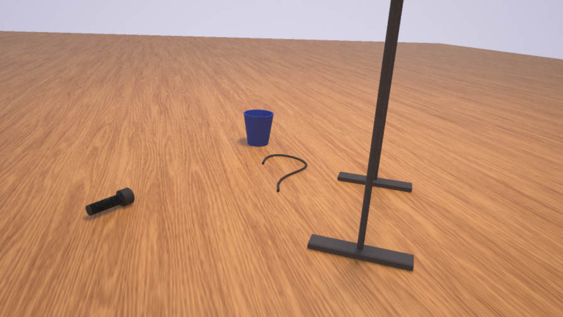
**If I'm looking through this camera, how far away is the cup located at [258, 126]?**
approx. 40.0 in

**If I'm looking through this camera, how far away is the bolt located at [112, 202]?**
approx. 26.6 in

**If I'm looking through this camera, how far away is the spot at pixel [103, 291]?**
approx. 19.4 in

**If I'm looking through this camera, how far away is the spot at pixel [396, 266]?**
approx. 22.2 in

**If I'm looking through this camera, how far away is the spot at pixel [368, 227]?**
approx. 26.5 in

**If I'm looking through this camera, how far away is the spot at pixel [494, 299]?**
approx. 20.1 in

